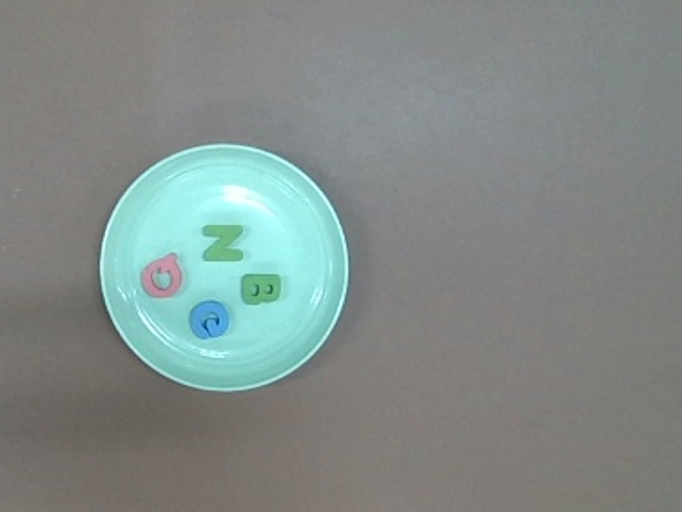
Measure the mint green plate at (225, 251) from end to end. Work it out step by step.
True size ≈ 19.8 cm
Edge pixels: (137, 180), (311, 354)
Size in the image = sqrt((311 - 137)^2 + (354 - 180)^2) = 246 px
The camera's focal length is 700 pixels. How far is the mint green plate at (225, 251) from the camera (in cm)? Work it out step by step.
Depth = focal length * true size / size in the image = 700 * 19.8 / 246 = 56.3 cm
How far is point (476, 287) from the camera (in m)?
0.583
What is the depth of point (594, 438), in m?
0.601
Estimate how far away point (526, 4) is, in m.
0.548
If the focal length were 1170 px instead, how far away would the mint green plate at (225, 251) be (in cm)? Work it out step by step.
Depth = focal length * true size / size in the image = 1170 * 19.8 / 246 = 94.2 cm
